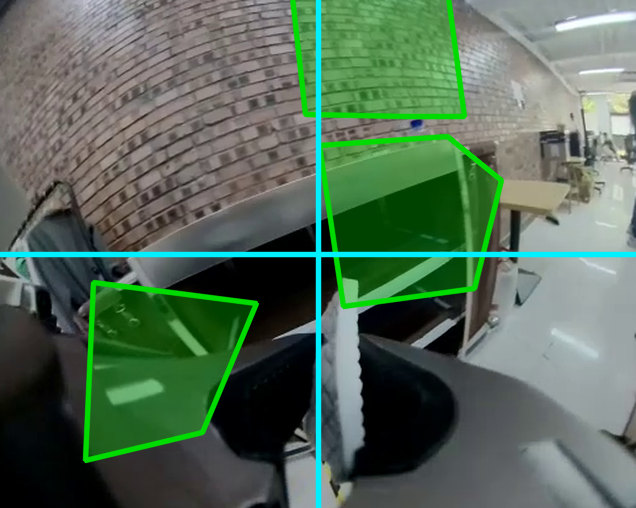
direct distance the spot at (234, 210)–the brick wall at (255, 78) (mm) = 743
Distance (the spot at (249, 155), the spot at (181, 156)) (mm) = 288
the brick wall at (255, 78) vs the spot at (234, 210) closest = spot at (234, 210)
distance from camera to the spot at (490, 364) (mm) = 646
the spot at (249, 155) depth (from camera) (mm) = 695
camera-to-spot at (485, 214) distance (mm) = 453
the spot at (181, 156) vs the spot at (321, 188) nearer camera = spot at (321, 188)
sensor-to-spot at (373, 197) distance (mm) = 332
